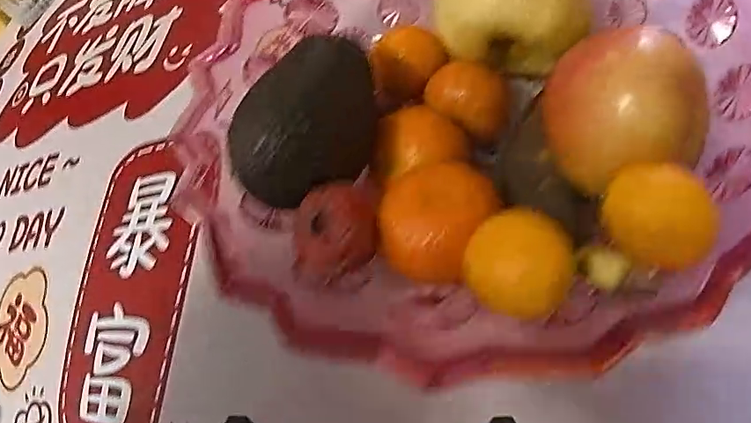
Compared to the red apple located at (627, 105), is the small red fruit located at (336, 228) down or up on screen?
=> down
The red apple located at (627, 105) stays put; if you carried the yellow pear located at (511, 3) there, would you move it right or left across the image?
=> right
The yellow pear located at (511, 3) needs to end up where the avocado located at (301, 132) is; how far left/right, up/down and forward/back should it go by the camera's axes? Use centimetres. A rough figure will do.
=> 8cm to the left, 6cm down, 1cm back
